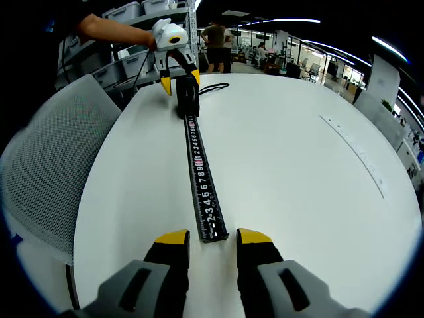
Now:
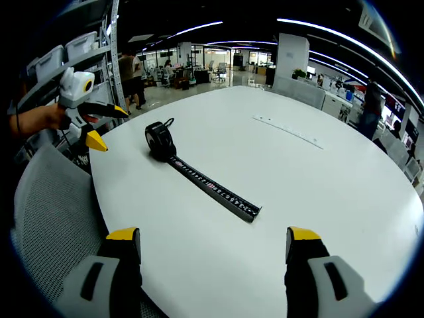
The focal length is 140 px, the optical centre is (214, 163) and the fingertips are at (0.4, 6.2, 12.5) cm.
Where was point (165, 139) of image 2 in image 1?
[186, 90]
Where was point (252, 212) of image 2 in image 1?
[215, 231]
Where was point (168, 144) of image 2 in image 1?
[191, 98]
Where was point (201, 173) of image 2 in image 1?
[202, 144]
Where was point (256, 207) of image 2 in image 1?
[224, 229]
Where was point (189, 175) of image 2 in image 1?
[189, 139]
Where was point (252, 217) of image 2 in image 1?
[206, 236]
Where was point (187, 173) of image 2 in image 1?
[189, 136]
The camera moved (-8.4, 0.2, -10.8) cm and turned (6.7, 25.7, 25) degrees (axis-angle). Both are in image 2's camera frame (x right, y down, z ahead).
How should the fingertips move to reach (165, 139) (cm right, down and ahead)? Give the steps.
In image 1: (186, 90)
Lens distortion: large, but it has little effect on this depth
Corrected for the turn = (186, 90) rotated by (-6.7, -25.7, -25) degrees = (80, 130)
Shift in x = 80 - 165 = -85 px
Pixels from centre = 80 - 214 = -134 px
Depth = (focal length * move right - pixels from centre * move ahead) / shift = (140 * (-8.4) - (-134) * (-10.8)) / (-85) = (-1176 - 1447.2) / (-85) = -2623.2 / (-85) = 30.9 cm
Right of the camera ≈ -11.3 cm
Down from the camera ≈ -5.7 cm
From the fingertips = (right, down, depth) - fingertips = (-11.3, -5.7, 30.9) - (0.4, 6.2, 12.5) = (-11.7, -11.9, 18.4) cm
Would closing now pinch that exact spot? no
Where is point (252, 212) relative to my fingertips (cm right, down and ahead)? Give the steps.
In image 1: (215, 231)
Lens distortion: small
Corrected for the turn = (215, 231) rotated by (-6.7, -25.7, -25) degrees = (186, 263)
Shift in x = 186 - 252 = -66 px
Pixels from centre = 186 - 214 = -28 px
Depth = (focal length * move right - pixels from centre * move ahead) / shift = (140 * (-8.4) - (-28) * (-10.8)) / (-66) = (-1176 - 302.4) / (-66) = -1478.4 / (-66) = 22.4 cm
Right of the camera ≈ 6.6 cm
Down from the camera ≈ 8.2 cm
From the fingertips = (right, down, depth) - fingertips = (6.6, 8.2, 22.4) - (0.4, 6.2, 12.5) = (6.2, 2.0, 9.9) cm
Would closing now pinch that exact spot? no
